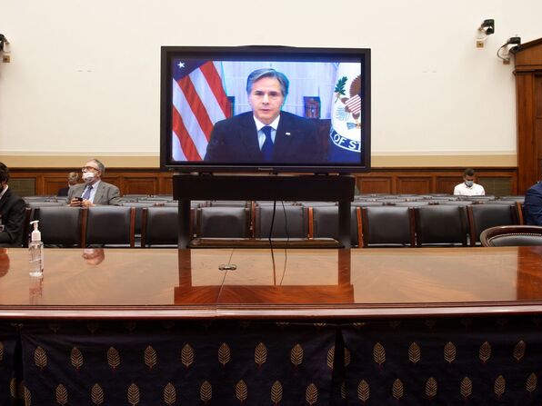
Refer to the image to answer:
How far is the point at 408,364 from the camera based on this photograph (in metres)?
1.11

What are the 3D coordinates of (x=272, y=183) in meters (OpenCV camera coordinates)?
(0.01, -0.08, 2.03)

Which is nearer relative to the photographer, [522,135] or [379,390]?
[379,390]

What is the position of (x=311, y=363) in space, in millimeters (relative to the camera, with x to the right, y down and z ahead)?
(89, 355, 1087)

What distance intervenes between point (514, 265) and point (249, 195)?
1.00 meters

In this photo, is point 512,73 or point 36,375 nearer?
point 36,375

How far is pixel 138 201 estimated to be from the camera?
19.0 ft

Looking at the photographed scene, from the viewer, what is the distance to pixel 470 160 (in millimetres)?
9794

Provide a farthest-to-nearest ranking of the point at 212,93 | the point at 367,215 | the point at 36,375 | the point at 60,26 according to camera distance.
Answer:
1. the point at 60,26
2. the point at 367,215
3. the point at 212,93
4. the point at 36,375

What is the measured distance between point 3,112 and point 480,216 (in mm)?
9001

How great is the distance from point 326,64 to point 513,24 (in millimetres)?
9455

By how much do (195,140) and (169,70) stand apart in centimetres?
31

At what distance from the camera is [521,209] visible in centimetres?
421

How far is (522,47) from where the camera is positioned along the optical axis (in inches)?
377

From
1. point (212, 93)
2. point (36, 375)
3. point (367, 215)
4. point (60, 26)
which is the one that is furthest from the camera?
point (60, 26)

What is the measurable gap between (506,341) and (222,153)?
1.26 meters

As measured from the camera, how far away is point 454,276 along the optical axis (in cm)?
133

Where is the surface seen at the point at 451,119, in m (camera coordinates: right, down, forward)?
(3.57, -1.66, 9.81)

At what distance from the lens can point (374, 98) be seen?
9.75m

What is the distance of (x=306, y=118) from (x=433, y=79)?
862 cm

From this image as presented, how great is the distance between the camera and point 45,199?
6299 millimetres

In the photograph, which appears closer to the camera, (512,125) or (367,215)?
(367,215)

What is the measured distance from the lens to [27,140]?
31.3 ft
